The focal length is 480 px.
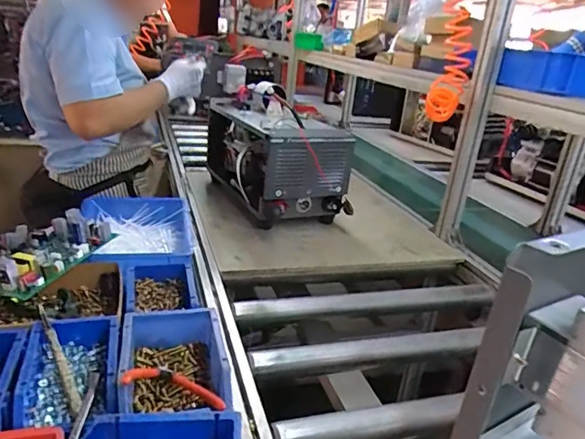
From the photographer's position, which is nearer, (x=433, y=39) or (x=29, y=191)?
(x=29, y=191)

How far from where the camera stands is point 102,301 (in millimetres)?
763

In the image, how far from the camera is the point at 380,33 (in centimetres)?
159.6

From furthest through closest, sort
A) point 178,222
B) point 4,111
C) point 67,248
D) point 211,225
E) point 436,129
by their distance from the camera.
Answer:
1. point 436,129
2. point 4,111
3. point 211,225
4. point 178,222
5. point 67,248

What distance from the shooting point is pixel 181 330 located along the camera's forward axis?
0.66 metres

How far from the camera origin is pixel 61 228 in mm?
821

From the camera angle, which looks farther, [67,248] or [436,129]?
[436,129]

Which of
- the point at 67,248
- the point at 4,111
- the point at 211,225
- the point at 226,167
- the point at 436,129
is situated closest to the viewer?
the point at 67,248

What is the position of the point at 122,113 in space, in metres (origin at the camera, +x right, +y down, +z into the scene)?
(-0.355, -0.220, 0.991)

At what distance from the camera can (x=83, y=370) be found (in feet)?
1.94

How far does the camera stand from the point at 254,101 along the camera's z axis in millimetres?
1355

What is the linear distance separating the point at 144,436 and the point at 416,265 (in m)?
0.76

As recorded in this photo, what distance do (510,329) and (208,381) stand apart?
0.46m

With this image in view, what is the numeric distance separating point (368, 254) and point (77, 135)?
2.372 feet

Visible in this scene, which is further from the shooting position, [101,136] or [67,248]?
[101,136]

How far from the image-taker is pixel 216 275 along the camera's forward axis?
3.230ft

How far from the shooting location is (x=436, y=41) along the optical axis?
1.43m

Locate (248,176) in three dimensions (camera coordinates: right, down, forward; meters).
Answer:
(-0.121, -0.119, 1.320)

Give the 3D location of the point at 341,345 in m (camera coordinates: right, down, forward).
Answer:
(0.083, 0.214, 0.807)

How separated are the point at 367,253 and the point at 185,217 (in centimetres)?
43.9

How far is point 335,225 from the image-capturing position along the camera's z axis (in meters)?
1.26

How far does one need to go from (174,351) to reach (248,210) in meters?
0.56

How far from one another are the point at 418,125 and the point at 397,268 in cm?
155.6
